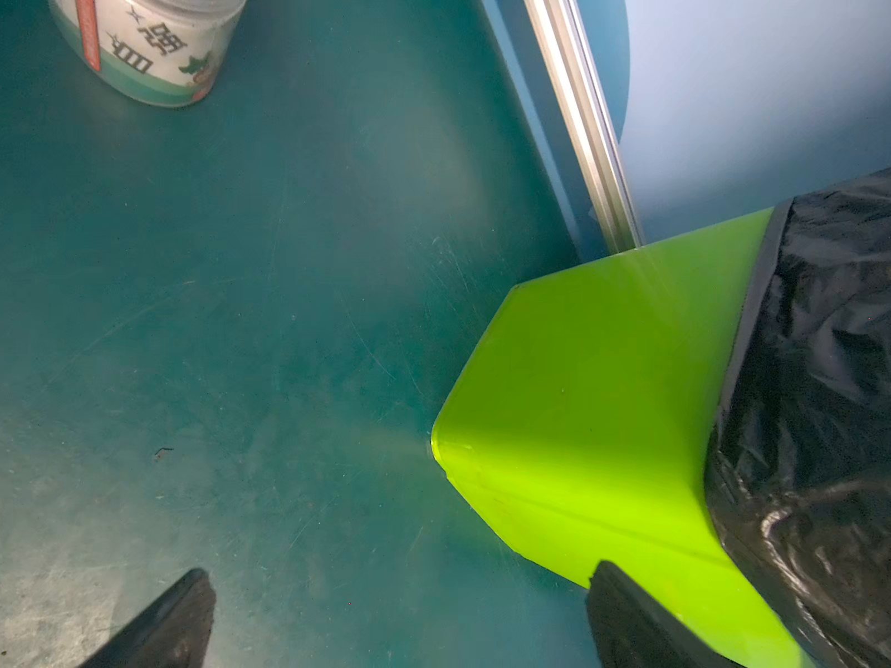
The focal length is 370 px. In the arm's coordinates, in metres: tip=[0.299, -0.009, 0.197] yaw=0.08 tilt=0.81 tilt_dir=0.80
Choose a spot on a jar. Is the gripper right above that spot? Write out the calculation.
Jar: pixel (147, 52)
Spot straight below the gripper: (214, 461)
Offset right in the image ≈ -0.042 m
Offset up in the image ≈ 0.197 m
Image right, in the arm's axes = (cos(yaw), sin(yaw)) = (cos(0.08), sin(0.08)) = (0.997, 0.080)
Image up, in the arm's axes = (-sin(yaw), cos(yaw)) = (-0.080, 0.997)
Move = offset right × image right + offset up × image up = -0.042 × (0.997, 0.080) + 0.197 × (-0.080, 0.997) = (-0.058, 0.193) m
New position = tip + move = (0.299, -0.009) + (-0.058, 0.193) = (0.241, 0.184) m
Distance to move = √((-0.058)² + 0.193²) = 0.202 m
Lined up (within 0.02 m)? 0.202 ≥ 0.02, so no
